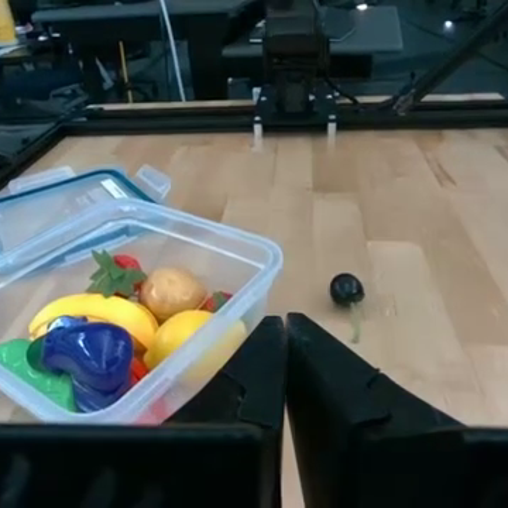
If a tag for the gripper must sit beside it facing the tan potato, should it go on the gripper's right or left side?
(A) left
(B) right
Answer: A
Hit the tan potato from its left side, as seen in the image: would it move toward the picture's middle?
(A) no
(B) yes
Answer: B
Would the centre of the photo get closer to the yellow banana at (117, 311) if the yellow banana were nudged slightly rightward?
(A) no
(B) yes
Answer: B
